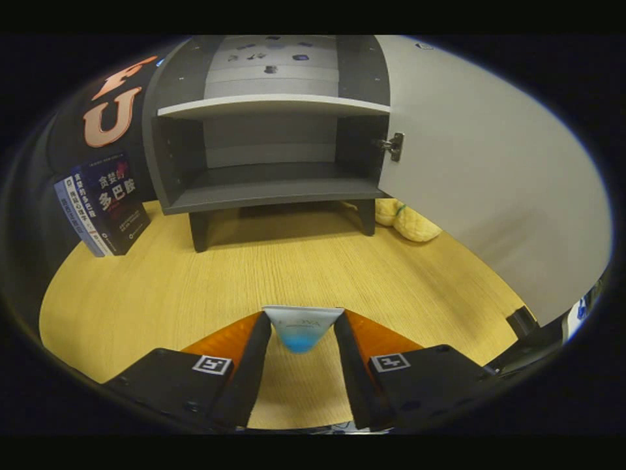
Give the range difference of the spot at pixel (x=387, y=347) relative to the spot at pixel (x=220, y=377). Give it in metres.
approx. 0.034 meters
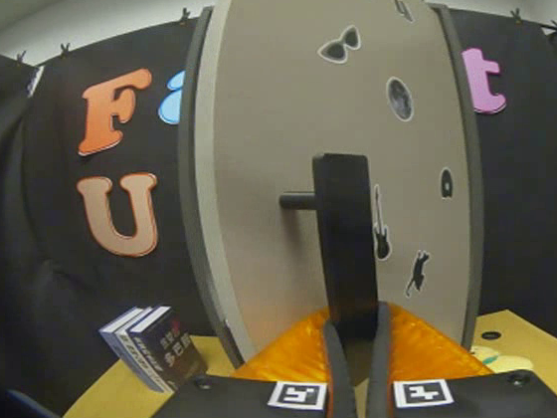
Give the range difference of the spot at pixel (x=258, y=376) relative to the spot at pixel (x=484, y=389). Give it in metres.
approx. 0.030 meters
